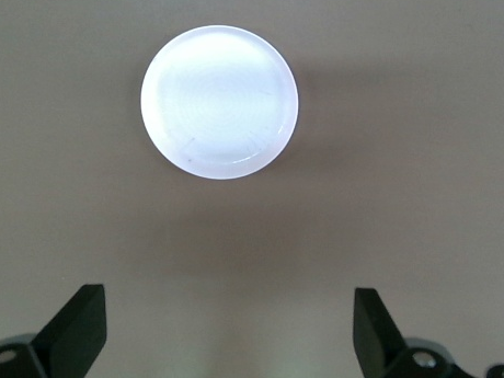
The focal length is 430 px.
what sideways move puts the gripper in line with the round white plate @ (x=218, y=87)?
Left 3.7 centimeters.
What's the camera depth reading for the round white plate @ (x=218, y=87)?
50.6 centimeters.
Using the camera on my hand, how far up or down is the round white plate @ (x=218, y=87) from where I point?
Up 8.6 centimeters.
